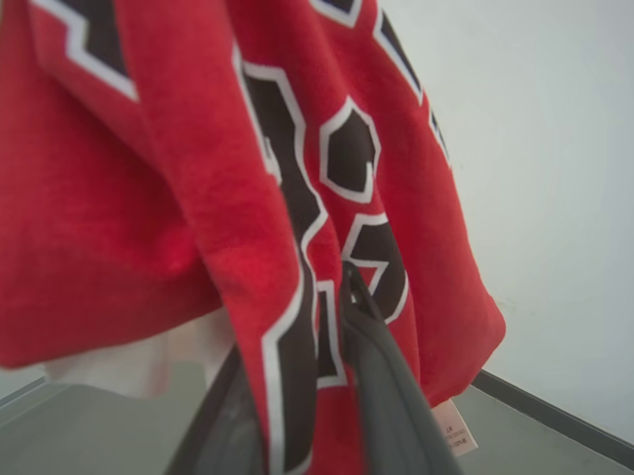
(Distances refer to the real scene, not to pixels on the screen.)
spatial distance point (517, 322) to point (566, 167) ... 25.4 centimeters
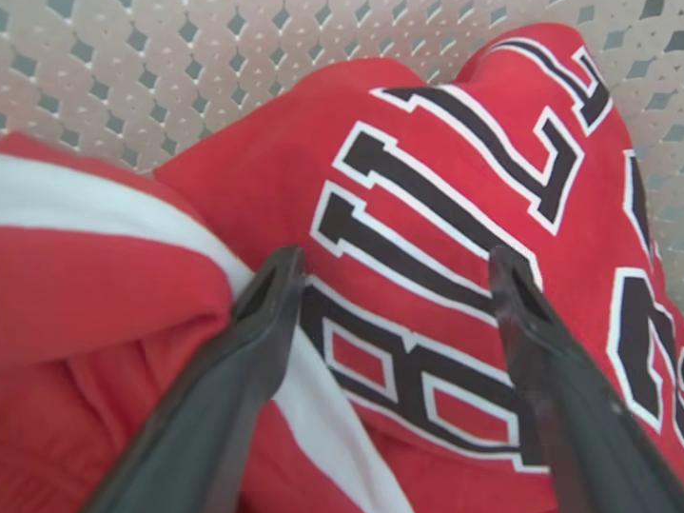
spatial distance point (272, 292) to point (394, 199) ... 3.2 centimeters
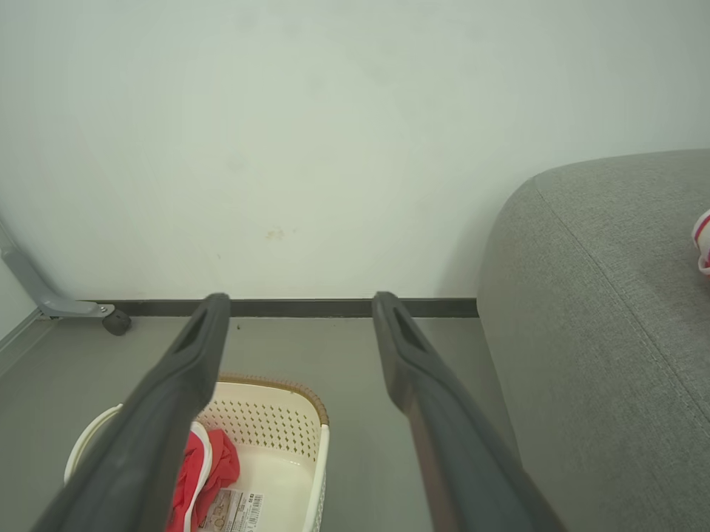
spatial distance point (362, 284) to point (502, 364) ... 31.5 centimeters
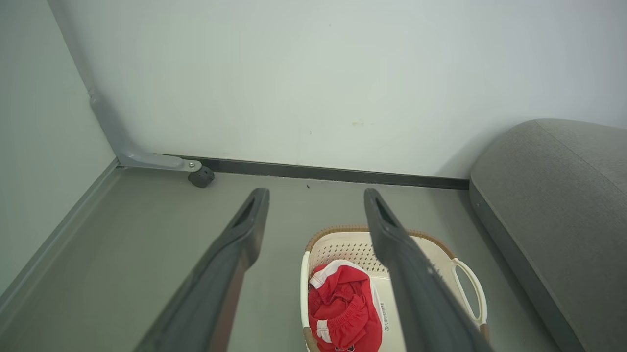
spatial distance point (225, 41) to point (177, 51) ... 10.5 centimeters
